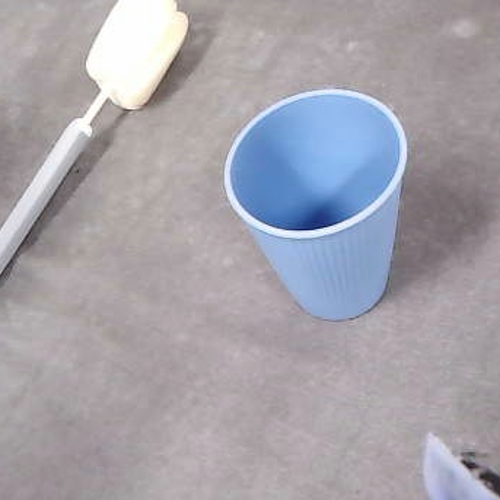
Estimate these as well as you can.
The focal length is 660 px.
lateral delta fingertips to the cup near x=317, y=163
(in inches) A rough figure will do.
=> right: 2 in
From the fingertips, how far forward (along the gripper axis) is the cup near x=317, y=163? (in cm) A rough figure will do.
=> roughly 24 cm
